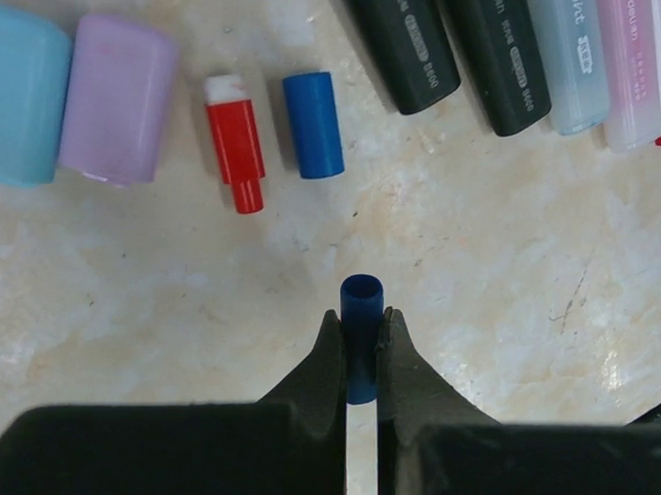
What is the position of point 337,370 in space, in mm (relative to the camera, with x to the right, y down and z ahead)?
(1, 24, 97)

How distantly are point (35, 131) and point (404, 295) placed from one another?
13.0 centimetres

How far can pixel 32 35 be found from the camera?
122mm

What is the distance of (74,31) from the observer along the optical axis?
0.139 meters

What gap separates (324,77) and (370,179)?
0.134ft

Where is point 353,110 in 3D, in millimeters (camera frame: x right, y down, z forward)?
(8, -46, 167)

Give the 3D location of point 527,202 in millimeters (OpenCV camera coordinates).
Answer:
(80, -18, 197)

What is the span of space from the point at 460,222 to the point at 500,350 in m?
0.067

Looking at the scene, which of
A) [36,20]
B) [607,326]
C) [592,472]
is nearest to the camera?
[592,472]

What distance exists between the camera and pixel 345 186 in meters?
0.174

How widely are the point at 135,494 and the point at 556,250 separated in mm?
210

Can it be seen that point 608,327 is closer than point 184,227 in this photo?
No

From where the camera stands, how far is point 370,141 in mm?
171

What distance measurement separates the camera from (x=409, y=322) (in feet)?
0.651

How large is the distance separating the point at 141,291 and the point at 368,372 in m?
0.098

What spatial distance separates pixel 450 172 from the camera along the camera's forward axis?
7.22 inches

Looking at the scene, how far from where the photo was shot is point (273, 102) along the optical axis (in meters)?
0.159

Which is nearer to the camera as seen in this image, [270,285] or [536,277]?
[270,285]

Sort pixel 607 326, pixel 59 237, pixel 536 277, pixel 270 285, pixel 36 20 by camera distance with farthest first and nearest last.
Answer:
pixel 607 326
pixel 536 277
pixel 270 285
pixel 59 237
pixel 36 20

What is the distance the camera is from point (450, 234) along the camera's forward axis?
0.628 feet

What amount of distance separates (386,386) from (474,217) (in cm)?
11.9

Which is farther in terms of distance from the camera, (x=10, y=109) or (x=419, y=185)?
(x=419, y=185)

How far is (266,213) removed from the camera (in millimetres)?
169
